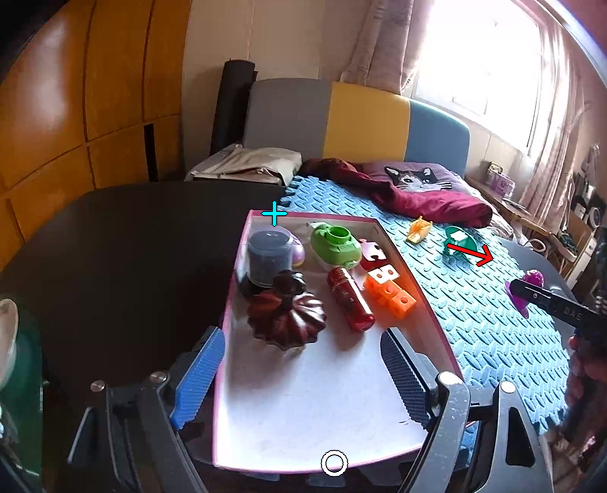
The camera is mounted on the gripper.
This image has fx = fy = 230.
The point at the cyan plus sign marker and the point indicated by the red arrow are 43.7 cm apart.
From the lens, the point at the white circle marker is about 10.6 cm away.
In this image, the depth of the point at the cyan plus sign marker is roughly 32.1 cm.
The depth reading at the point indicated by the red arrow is 37.2 cm.
